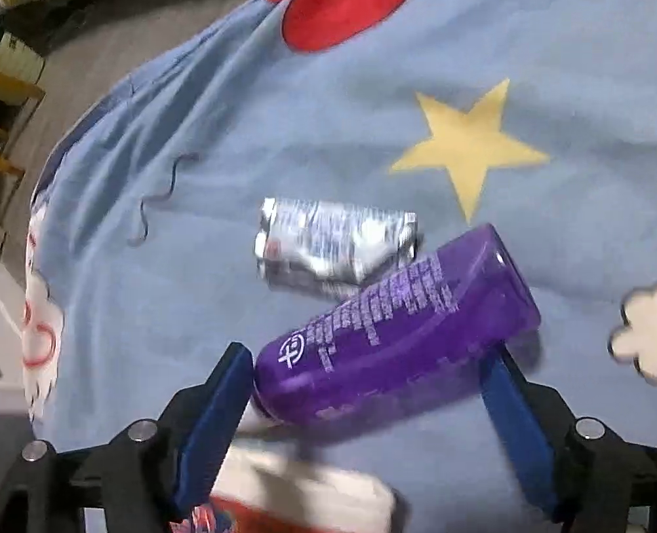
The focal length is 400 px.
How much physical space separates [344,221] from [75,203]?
17.7cm

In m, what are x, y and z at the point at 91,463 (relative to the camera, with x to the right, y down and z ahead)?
(-0.051, 0.042, 0.067)

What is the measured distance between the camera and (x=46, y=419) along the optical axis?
0.205 meters

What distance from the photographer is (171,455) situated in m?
0.071

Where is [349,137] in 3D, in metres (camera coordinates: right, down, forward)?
(0.008, -0.049, 0.147)

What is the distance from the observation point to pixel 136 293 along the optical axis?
18.6 centimetres

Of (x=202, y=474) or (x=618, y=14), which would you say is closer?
(x=202, y=474)

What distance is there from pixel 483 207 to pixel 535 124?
0.117 ft

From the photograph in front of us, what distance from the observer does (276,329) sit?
15.1cm

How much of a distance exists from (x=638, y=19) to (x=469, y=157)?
9.8cm

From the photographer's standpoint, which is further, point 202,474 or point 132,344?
point 132,344

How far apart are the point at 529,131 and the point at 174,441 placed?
5.37 inches

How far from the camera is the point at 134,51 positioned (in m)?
0.688

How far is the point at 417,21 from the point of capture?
142 mm

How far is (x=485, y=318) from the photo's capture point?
94mm

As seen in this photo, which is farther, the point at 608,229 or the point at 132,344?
the point at 132,344

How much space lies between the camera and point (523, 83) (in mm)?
120

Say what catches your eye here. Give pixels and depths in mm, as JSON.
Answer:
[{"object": "purple bottle", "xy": [398, 334], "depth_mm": 103}, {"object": "red-and-white packet", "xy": [299, 530], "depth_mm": 114}, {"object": "crumpled silver wrapper", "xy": [332, 245], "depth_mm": 136}, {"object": "blue cartoon-print cloth", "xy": [602, 98], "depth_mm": 107}]
